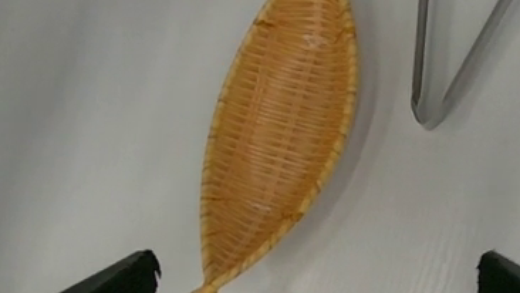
How far left or right of the fingertips is the orange woven tray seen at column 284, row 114? In inches, please.
left 1 inch
How far forward of the tool tip is the orange woven tray, along the tool axis? In inches, please.
9 inches
